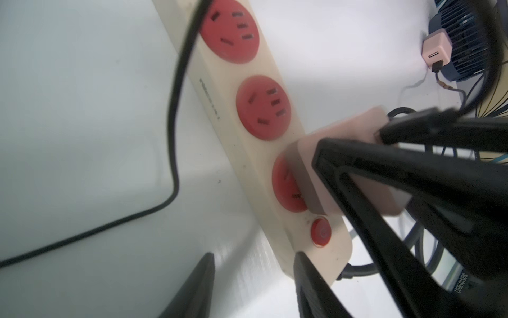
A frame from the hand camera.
Suppose the red button @ 320,229 is pushed on its left side, camera view. Does it slide toward the power strip? Answer: No
If the red button @ 320,229 were moved slightly rightward in the frame, would it get farther from the power strip in the image? Answer: Yes
